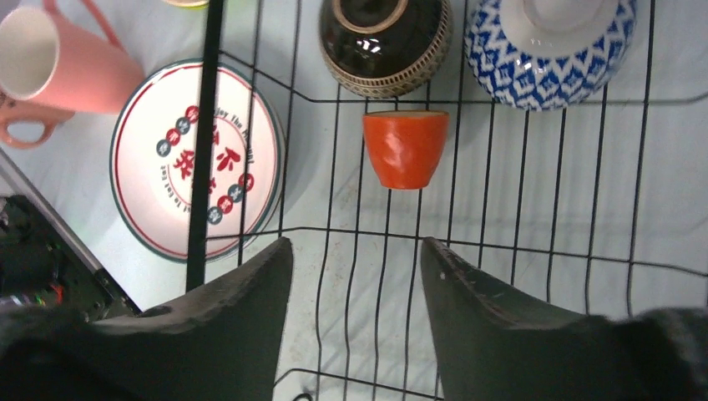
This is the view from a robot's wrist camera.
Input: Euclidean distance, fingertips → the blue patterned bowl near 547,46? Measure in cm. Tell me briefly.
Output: Estimated at 19.1 cm.
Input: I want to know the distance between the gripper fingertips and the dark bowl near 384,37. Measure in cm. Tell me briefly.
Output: About 16.9 cm straight-line.
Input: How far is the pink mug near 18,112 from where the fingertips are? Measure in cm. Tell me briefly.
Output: roughly 44.0 cm
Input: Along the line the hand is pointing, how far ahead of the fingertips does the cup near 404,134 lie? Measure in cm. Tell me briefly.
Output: 10.7 cm.
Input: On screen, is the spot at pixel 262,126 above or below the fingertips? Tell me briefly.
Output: The spot at pixel 262,126 appears above the fingertips in the photo.
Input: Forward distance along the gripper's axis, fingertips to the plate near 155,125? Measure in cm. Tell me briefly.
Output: Close to 22.0 cm.
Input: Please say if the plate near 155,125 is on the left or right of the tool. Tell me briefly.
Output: Easy: left.
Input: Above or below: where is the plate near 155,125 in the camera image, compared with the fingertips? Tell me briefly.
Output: In the camera image, the plate near 155,125 is above the fingertips.
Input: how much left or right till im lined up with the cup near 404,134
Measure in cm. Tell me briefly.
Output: 3.3 cm right, approximately.
